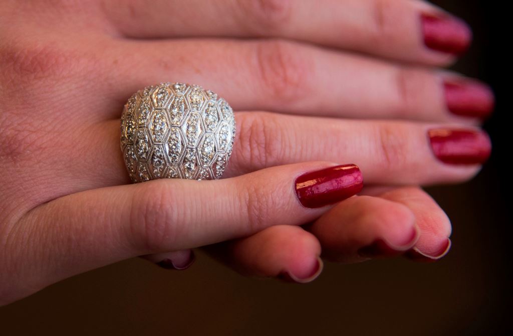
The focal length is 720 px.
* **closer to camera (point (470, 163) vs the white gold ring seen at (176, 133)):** The white gold ring seen at (176, 133).
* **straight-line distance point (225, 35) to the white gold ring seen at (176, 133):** 4.2 cm.
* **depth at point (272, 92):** 17.2 cm.
